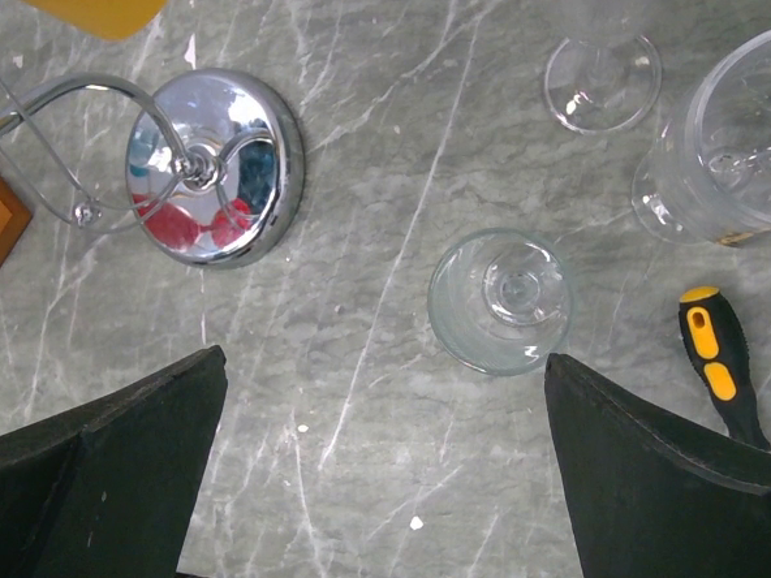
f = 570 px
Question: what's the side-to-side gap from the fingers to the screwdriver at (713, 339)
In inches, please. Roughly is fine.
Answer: right 7 inches

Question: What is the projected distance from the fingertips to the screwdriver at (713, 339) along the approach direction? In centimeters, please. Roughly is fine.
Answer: 10 centimeters

